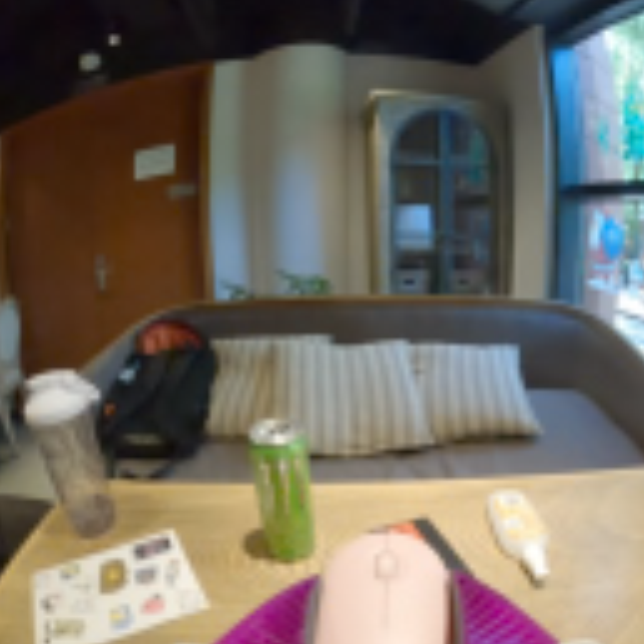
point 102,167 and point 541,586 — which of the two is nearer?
point 541,586

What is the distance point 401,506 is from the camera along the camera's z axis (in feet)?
1.671

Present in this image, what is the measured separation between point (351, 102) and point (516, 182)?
1.310 meters

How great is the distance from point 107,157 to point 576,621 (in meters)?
3.599

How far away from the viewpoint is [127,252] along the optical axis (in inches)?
117.71

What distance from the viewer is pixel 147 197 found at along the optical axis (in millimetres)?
2946

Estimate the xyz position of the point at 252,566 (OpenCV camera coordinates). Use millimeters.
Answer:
(-83, 259, 418)

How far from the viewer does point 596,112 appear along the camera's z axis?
174.2cm

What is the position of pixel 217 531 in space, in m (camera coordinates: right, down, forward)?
(-0.136, 0.249, 0.481)

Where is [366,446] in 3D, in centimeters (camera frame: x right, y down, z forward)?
(11.4, 32.1, 109.7)

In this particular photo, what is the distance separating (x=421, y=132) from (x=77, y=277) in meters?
2.623

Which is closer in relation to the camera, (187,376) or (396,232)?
(187,376)

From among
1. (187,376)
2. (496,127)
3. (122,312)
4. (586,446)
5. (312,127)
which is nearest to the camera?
(586,446)

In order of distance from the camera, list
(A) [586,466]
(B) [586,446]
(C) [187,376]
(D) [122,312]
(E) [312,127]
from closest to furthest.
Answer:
(A) [586,466], (B) [586,446], (C) [187,376], (E) [312,127], (D) [122,312]

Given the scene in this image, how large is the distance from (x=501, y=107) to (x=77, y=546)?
116.70 inches

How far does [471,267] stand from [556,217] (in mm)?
699

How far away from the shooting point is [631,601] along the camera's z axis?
11.20 inches

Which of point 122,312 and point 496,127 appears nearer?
point 496,127

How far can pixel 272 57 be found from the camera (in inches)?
106.21

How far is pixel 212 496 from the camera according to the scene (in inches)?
22.03

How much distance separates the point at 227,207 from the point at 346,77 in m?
1.304

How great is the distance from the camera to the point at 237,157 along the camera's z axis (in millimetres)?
2852

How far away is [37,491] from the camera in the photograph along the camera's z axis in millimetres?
1865
